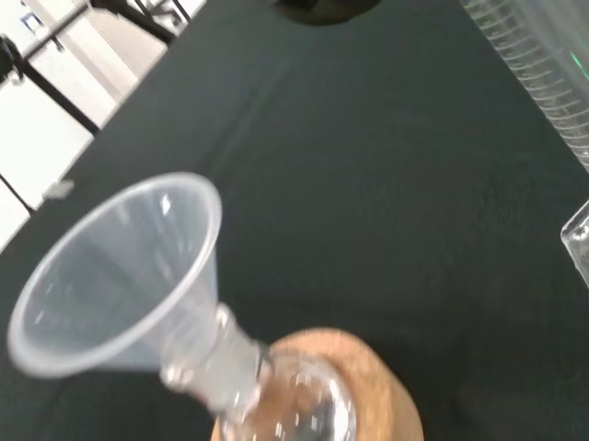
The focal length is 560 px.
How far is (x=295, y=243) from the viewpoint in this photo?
0.33m

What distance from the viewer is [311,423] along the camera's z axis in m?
0.20

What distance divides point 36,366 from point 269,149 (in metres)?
0.30

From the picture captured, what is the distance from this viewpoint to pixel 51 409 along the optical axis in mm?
349

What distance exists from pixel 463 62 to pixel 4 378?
1.249 feet

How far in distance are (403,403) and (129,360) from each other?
11.3 centimetres

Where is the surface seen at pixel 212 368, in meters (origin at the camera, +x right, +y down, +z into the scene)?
(-0.026, 0.045, 0.171)

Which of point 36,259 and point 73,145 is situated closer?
point 36,259

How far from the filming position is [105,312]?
16.9 centimetres

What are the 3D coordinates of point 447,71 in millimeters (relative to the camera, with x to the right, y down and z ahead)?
(97, -97, 365)

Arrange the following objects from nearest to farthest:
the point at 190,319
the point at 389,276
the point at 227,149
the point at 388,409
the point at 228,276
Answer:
the point at 190,319 < the point at 388,409 < the point at 389,276 < the point at 228,276 < the point at 227,149

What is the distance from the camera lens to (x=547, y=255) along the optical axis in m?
0.24

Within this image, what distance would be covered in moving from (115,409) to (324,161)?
19.6cm

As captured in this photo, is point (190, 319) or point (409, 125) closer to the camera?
point (190, 319)

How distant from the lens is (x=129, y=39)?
284.8cm

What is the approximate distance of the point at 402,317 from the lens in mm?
259

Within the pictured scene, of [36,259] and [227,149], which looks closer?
[227,149]

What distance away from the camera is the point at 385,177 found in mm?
328

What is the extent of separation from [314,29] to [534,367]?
15.16 inches

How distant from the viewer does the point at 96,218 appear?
6.76 inches

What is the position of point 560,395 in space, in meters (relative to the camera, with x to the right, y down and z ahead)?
(0.094, 0.062, 0.202)

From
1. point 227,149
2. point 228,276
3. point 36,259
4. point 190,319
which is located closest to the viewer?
point 190,319

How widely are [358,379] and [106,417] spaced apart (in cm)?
17.6
